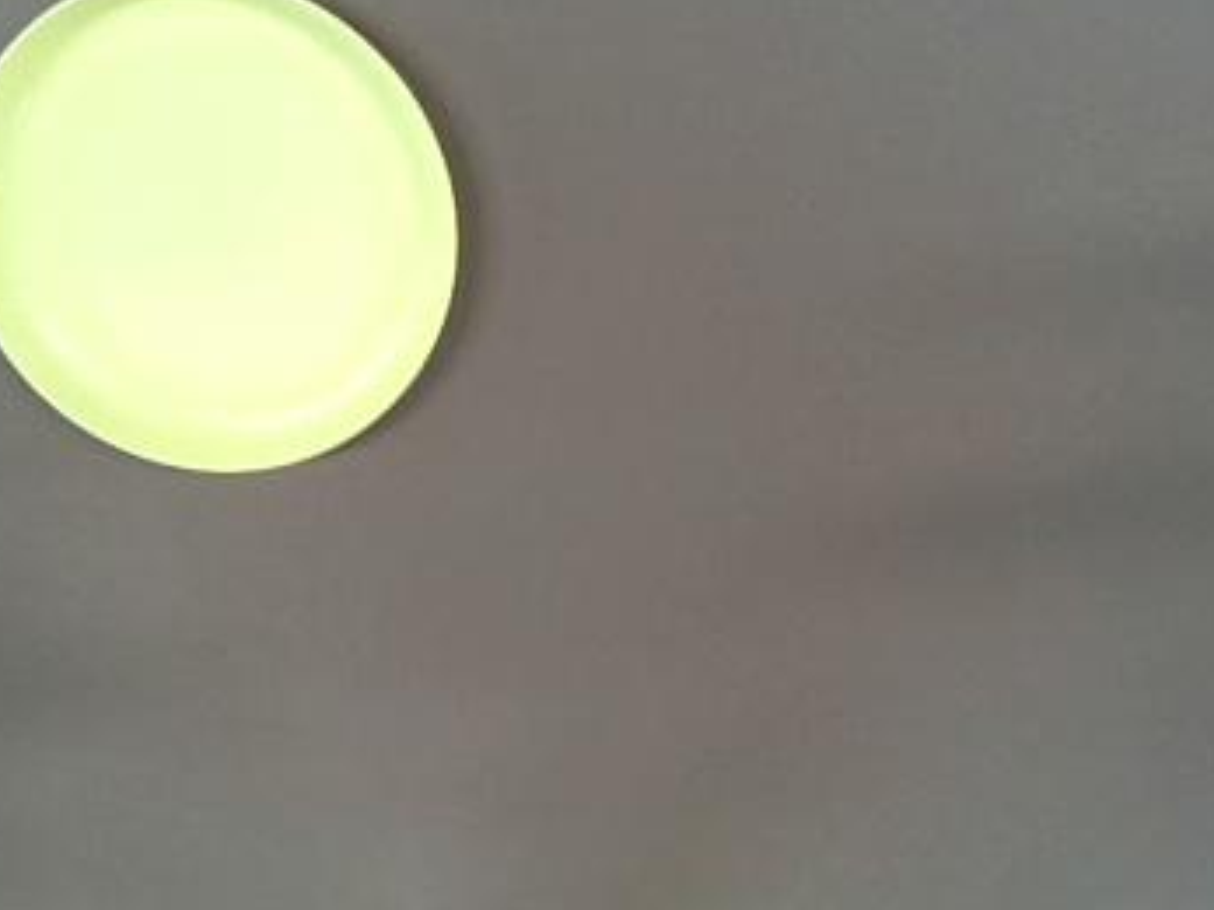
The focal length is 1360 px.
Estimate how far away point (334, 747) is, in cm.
60.1
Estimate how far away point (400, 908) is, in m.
0.634
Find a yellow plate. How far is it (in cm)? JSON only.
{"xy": [204, 215], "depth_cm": 50.8}
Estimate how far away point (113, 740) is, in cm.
59.7
